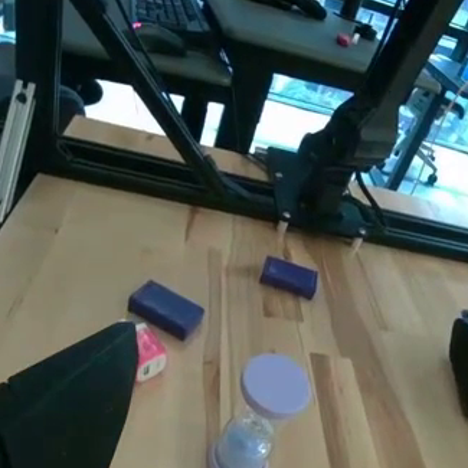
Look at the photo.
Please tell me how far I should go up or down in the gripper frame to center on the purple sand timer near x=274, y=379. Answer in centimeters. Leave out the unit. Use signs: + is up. -12
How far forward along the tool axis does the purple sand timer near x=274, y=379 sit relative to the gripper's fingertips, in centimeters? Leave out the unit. 15
